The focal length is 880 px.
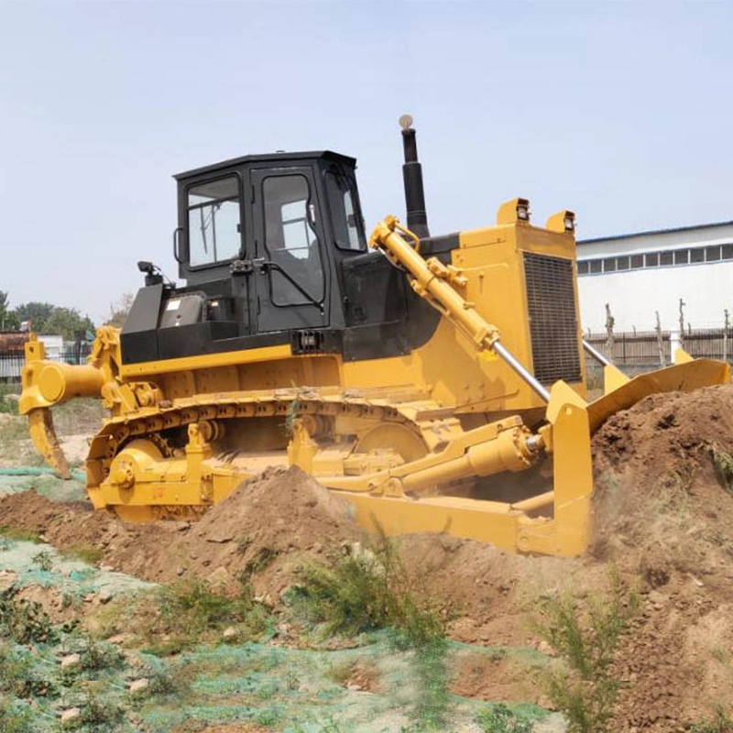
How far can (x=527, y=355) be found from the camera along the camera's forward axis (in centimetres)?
671

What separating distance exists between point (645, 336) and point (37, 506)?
821 inches

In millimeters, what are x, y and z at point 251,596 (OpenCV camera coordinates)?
(-747, 1497, 5738)

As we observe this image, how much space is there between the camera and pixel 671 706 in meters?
3.68

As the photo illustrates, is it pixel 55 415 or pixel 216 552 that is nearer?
pixel 216 552

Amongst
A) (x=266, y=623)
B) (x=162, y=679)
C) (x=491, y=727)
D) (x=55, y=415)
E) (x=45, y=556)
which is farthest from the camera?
(x=55, y=415)

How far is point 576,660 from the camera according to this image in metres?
3.90

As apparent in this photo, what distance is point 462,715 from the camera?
3893mm

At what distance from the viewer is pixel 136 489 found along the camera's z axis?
8.09 m

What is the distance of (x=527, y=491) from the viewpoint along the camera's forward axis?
6.89 metres

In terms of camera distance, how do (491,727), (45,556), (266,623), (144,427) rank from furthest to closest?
(144,427), (45,556), (266,623), (491,727)

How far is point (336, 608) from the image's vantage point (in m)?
5.20

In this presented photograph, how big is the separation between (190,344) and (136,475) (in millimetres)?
1303

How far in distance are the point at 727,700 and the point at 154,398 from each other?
5.99 metres

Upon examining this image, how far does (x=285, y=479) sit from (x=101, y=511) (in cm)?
270

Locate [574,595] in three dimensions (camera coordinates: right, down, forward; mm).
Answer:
(1129, 1243, 4805)

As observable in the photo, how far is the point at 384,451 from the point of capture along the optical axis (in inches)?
271

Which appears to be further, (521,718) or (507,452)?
(507,452)

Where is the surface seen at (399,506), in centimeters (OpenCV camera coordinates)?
(23, 98, 617)

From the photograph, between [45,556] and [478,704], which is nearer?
[478,704]

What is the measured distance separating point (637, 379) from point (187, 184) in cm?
450

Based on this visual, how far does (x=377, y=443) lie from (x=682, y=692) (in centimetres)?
356

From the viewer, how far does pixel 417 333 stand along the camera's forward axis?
23.7 feet
